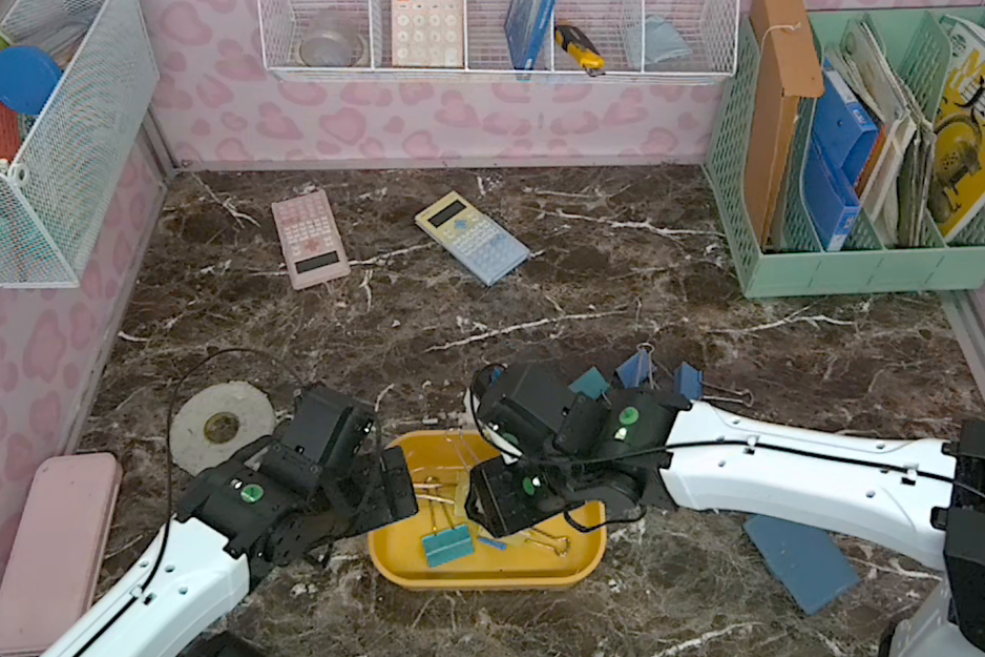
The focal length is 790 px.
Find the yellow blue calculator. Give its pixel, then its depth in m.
(453, 219), 1.147 m
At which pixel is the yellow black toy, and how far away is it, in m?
(582, 49), 0.947 m
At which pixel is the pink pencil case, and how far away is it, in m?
(61, 533), 0.859 m
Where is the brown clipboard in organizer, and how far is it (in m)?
(784, 65), 0.856 m
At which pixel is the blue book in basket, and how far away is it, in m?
(535, 0), 0.905 m
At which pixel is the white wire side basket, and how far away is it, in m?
(38, 221), 0.744 m
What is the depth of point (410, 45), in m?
0.970
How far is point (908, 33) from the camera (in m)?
1.050
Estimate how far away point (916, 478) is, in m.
0.466
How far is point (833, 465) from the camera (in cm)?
49.3
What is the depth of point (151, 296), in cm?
108.6
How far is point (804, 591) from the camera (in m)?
0.818
